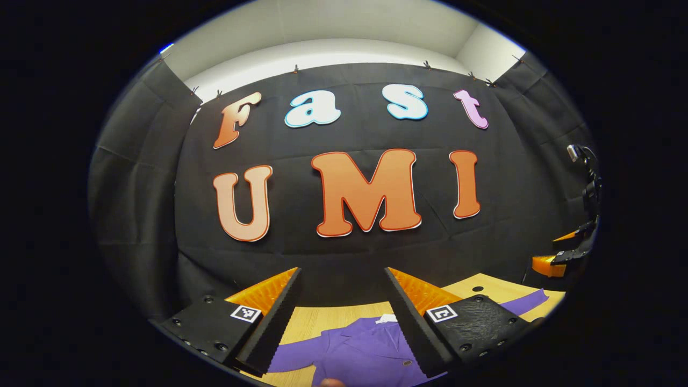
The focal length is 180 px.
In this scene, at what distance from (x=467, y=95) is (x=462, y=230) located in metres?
0.86

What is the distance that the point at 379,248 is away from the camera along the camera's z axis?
0.61 meters

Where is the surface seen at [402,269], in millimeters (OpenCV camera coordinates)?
(236, 326, 617)

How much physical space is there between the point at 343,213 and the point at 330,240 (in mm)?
125

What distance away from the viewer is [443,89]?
62.1cm

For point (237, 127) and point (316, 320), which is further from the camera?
point (237, 127)

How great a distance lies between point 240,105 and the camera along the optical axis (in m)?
0.68

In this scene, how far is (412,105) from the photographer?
0.62m

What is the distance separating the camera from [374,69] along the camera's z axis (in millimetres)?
640

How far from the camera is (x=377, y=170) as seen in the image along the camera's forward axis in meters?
0.60

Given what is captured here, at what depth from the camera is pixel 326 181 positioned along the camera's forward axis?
0.60 m

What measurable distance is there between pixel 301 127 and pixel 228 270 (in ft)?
2.66

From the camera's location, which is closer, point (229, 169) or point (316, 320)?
point (316, 320)

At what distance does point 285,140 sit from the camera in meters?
0.63

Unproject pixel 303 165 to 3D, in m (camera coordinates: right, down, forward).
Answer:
(-0.148, -0.139, 0.614)

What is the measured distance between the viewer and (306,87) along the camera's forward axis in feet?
2.16

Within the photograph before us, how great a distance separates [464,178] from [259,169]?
851 mm

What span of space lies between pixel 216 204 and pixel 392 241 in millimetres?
786

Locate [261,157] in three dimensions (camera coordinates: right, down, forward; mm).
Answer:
(-341, -190, 636)

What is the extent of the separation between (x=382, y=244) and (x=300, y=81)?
943 mm
